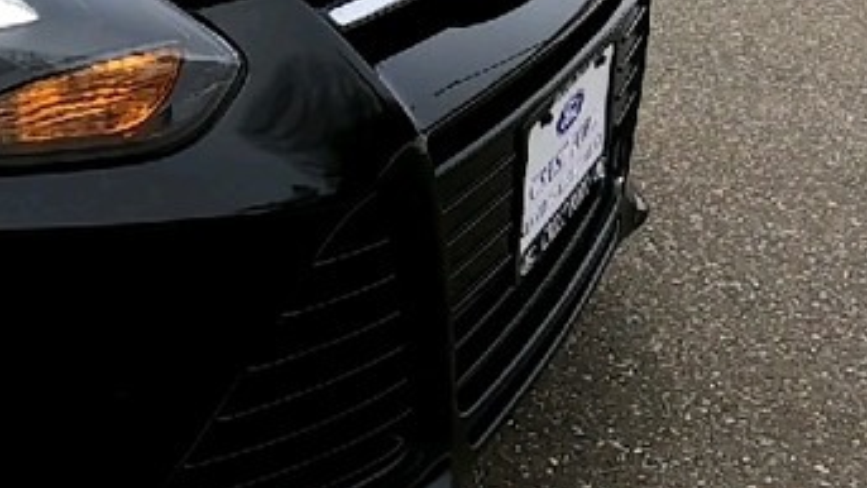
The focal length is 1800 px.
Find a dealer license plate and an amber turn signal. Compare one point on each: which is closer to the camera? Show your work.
Dealer license plate: at (567, 158), depth: about 147.5 cm
Amber turn signal: at (64, 107), depth: about 114.4 cm
Depths: 114.4 < 147.5
Closer: amber turn signal
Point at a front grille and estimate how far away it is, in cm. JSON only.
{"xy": [494, 231], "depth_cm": 137.5}
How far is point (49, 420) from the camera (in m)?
1.146
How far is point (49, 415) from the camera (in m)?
1.145
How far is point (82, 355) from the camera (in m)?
1.143
